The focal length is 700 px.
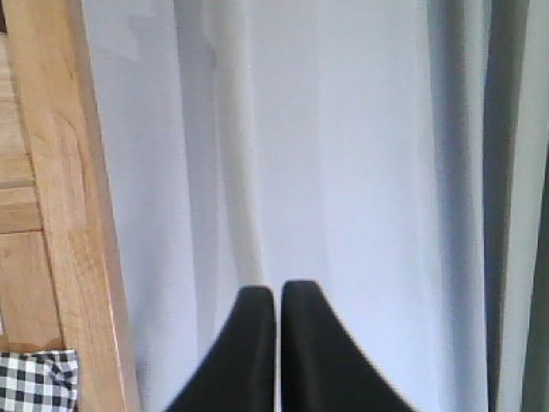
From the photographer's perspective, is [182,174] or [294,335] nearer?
[294,335]

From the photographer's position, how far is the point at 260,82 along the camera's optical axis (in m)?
0.791

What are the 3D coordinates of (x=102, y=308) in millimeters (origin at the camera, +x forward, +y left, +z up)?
(795, 192, -114)

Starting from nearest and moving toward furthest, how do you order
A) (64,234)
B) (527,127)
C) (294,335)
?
(294,335)
(64,234)
(527,127)

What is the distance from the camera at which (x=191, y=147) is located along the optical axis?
2.901 feet

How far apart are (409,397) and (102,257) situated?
44.5 centimetres

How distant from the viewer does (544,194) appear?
103.1 centimetres

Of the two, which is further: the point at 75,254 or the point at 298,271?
the point at 298,271

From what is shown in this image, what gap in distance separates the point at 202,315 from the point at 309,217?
19.7 centimetres

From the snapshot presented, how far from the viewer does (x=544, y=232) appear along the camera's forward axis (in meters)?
1.049

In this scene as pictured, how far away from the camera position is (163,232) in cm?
90.8

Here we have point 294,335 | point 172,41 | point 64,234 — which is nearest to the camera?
point 294,335

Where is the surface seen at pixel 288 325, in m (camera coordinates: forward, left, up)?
(0.103, -0.002, -0.017)

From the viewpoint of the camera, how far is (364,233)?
888 millimetres

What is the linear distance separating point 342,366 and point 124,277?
844 millimetres

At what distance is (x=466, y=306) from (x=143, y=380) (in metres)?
0.465

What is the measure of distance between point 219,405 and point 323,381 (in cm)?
1.3

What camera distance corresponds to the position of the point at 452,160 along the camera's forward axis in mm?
955

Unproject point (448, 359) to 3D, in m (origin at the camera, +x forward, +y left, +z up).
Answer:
(0.963, -0.234, -0.205)

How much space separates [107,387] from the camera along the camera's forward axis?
830 mm

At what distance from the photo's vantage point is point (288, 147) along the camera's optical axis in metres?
0.837

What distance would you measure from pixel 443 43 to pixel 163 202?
41.6cm

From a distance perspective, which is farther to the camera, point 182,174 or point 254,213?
point 182,174
